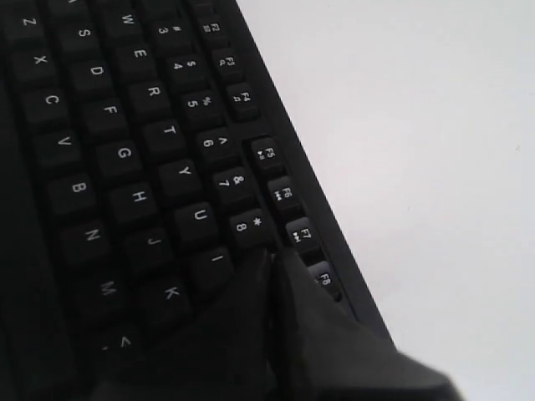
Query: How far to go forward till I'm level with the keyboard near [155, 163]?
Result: Something like 5.5cm.
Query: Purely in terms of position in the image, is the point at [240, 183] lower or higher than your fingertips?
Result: The point at [240, 183] is higher in the image.
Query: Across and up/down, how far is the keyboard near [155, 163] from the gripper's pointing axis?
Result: It's 4.5cm left and 2.4cm up in the gripper's frame.
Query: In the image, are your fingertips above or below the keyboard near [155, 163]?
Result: The fingertips appear below the keyboard near [155, 163] in the image.
